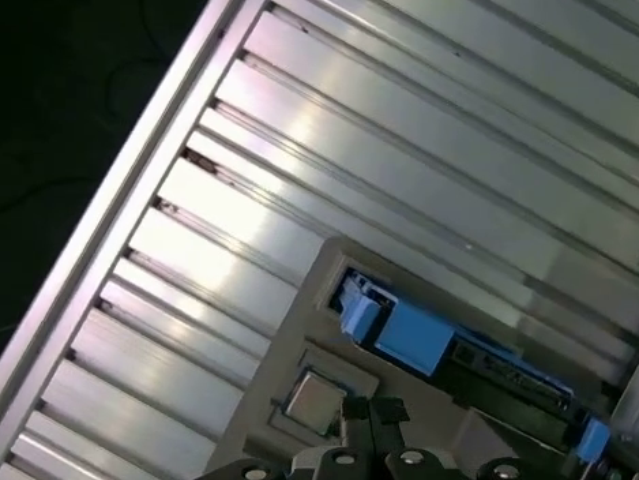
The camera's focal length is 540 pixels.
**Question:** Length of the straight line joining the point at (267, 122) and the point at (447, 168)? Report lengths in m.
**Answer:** I'd say 0.132 m.

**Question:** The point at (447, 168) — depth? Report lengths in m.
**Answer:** That's 0.384 m.

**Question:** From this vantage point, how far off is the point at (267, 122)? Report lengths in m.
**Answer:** Approximately 0.380 m.

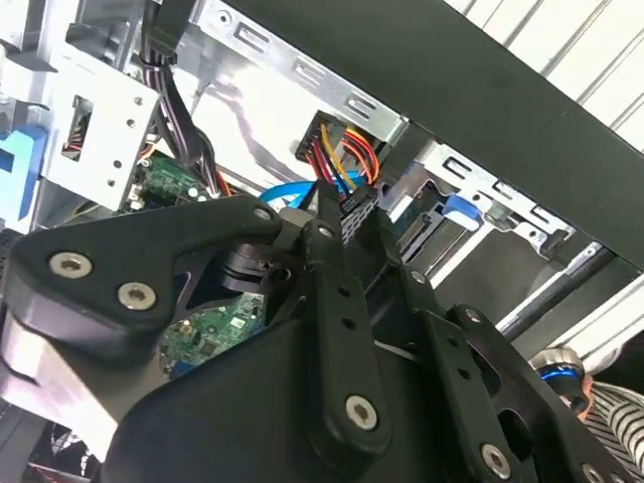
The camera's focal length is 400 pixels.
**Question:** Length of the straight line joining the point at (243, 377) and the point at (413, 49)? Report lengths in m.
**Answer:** I'd say 0.118 m.

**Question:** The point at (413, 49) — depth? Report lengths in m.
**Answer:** That's 0.133 m.

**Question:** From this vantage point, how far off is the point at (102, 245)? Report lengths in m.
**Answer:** Approximately 0.074 m.

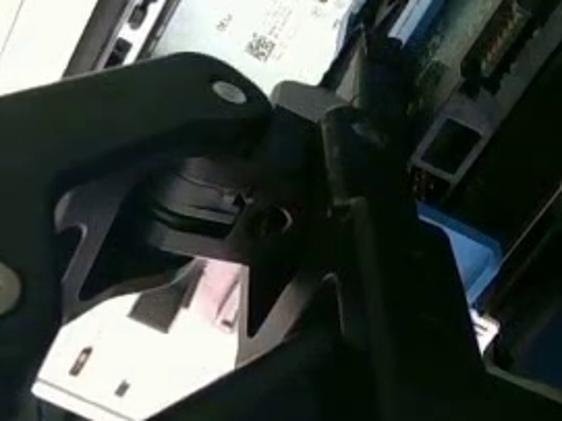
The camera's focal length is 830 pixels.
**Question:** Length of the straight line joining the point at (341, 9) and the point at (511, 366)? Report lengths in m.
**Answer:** I'd say 0.222 m.

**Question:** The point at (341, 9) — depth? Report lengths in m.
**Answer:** That's 0.316 m.

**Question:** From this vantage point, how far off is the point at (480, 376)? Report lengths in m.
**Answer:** Approximately 0.078 m.

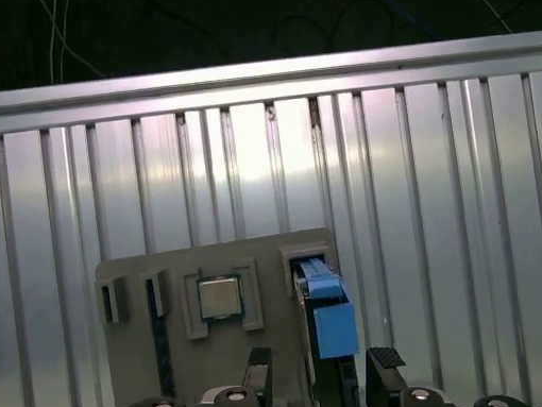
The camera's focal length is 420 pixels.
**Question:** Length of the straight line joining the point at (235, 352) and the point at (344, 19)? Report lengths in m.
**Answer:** I'd say 1.114 m.

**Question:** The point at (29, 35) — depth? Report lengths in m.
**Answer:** That's 1.236 m.

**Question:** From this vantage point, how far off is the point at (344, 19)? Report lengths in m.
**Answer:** Approximately 1.221 m.

